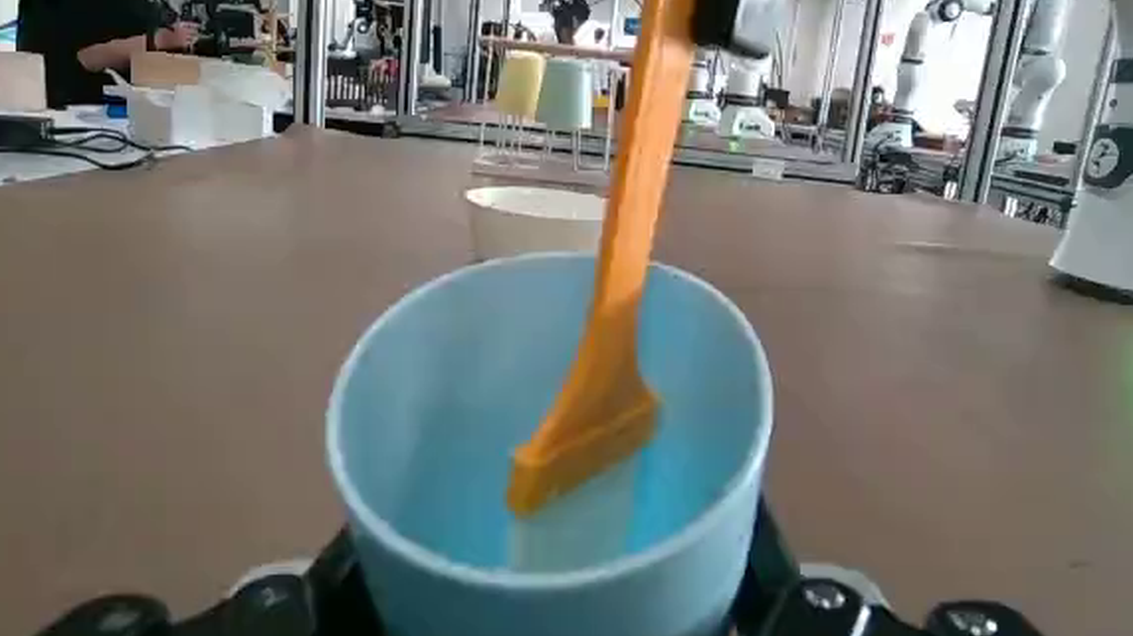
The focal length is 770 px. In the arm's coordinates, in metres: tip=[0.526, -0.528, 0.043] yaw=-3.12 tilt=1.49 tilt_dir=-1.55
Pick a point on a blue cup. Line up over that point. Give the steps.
Blue cup: at (551, 631)
Spot straight below the gripper: (572, 509)
Gap right in the picture ≈ 0.001 m
Gap up in the picture ≈ -0.063 m
Picture right, in the arm's axes = (cos(yaw), sin(yaw)) = (cos(-3.12), sin(-3.12)) = (-1.000, -0.022)
Picture up, in the arm's axes = (-sin(yaw), cos(yaw)) = (0.022, -1.000)
Move = gap right × picture right + gap up × picture up = 0.001 × (-1.000, -0.022) + (-0.063) × (0.022, -1.000) = (-0.002, 0.063) m
New position = tip + move = (0.526, -0.528) + (-0.002, 0.063) = (0.524, -0.465) m
Distance to move = √((-0.002)² + 0.063²) = 0.063 m
Lined up already (within 0.02 m)? 0.063 ≥ 0.02, so no
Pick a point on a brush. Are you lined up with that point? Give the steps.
Brush: at (630, 189)
Spot straight below the gripper: (572, 509)
Gap right in the picture ≈ 0.005 m
Gap up in the picture ≈ -0.022 m (measured parallel to the ground, though from here the point appears above the landing spot)
Picture right, in the arm's axes = (cos(yaw), sin(yaw)) = (cos(-3.12), sin(-3.12)) = (-1.000, -0.022)
Picture up, in the arm's axes = (-sin(yaw), cos(yaw)) = (0.022, -1.000)
Move = gap right × picture right + gap up × picture up = 0.005 × (-1.000, -0.022) + (-0.022) × (0.022, -1.000) = (-0.005, 0.022) m
New position = tip + move = (0.526, -0.528) + (-0.005, 0.022) = (0.521, -0.506) m
Distance to move = √((-0.005)² + 0.022²) = 0.023 m
Lined up (within 0.02 m)? 0.023 ≥ 0.02, so no
